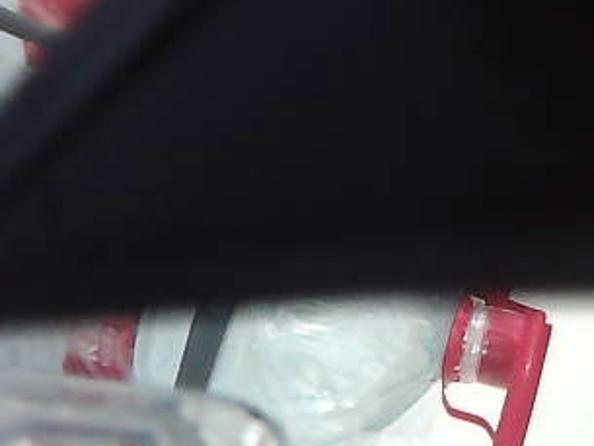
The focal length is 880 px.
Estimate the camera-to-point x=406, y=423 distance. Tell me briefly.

Roughly 28.1 inches.

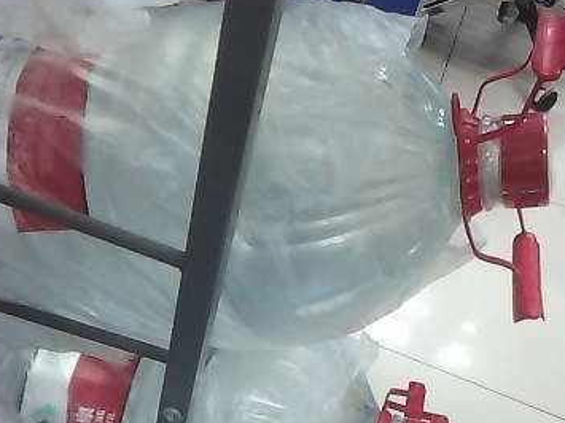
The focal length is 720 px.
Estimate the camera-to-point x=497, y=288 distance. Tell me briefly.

Roughly 50.4 inches.

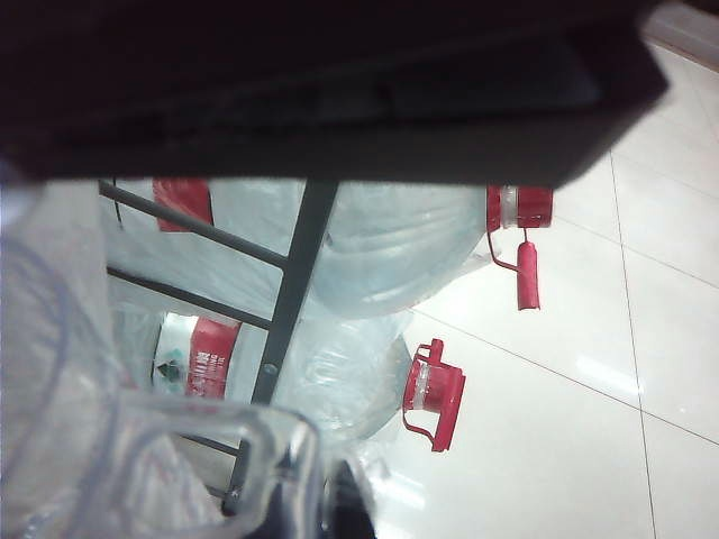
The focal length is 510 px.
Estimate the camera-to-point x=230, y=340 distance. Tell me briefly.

Roughly 25.3 inches.

